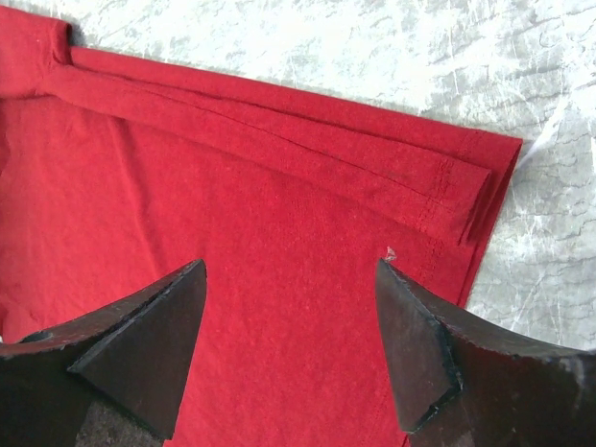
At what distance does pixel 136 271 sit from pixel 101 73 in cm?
19.1

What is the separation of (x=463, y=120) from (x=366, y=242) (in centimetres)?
8.9

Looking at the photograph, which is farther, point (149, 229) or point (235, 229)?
point (149, 229)

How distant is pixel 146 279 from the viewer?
14.14 inches

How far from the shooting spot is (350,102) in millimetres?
227

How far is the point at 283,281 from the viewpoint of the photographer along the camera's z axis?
0.27 metres

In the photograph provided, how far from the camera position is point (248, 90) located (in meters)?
0.27

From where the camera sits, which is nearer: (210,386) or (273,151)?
(273,151)

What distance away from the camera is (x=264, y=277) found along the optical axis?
0.28m

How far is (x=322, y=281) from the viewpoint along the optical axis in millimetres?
256

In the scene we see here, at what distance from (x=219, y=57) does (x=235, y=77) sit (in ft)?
0.10

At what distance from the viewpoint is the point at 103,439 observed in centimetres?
7.7

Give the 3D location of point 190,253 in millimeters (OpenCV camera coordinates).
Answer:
(-92, 26, 323)

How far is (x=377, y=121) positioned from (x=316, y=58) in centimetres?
6.6

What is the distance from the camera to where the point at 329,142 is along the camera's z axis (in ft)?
0.76

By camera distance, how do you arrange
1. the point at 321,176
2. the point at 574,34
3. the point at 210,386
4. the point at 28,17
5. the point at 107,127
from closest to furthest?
the point at 574,34
the point at 321,176
the point at 210,386
the point at 107,127
the point at 28,17

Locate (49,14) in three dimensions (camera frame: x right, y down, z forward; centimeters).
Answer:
(-27.3, -22.9, 41.2)

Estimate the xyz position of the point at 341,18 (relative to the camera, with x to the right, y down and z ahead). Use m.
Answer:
(0.027, -0.128, 0.233)

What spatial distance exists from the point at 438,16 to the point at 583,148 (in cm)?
10.1

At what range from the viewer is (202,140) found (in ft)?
0.97

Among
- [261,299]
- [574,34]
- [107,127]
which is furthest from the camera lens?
[107,127]

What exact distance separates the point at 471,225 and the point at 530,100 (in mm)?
69

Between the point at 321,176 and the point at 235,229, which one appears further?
the point at 235,229
